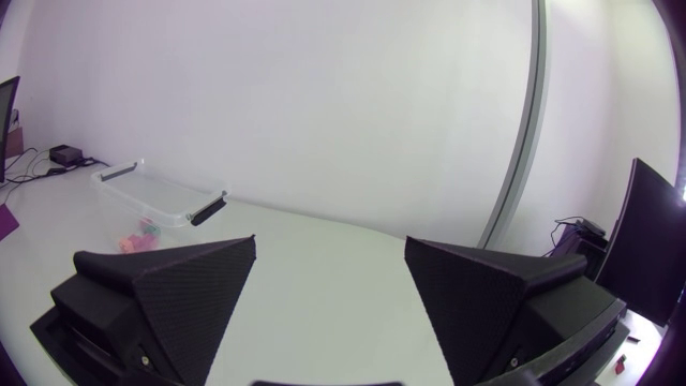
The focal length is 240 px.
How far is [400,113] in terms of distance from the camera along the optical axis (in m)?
0.722

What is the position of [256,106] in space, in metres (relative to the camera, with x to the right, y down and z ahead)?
(-0.236, -0.228, 0.701)

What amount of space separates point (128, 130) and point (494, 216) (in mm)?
1332

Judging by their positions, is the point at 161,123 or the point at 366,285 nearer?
the point at 366,285

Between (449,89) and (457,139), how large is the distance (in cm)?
17.4

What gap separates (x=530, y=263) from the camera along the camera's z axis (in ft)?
0.170

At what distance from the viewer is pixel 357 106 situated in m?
0.713

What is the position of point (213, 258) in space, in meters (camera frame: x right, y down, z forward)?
(-0.042, 0.027, 0.075)

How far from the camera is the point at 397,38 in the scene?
0.644 metres

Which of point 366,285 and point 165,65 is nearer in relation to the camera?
point 366,285

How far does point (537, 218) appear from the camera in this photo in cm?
88.6

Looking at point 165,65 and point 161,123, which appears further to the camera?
point 161,123

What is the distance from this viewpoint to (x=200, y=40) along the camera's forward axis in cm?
61.7

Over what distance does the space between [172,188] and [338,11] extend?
811 mm

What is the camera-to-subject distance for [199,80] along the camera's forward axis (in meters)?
0.663

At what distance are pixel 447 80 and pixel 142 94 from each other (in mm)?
1084

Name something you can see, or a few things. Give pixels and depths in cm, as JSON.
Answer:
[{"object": "container", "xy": [162, 198], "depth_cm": 64.7}]

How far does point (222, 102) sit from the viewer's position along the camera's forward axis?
69.1 centimetres
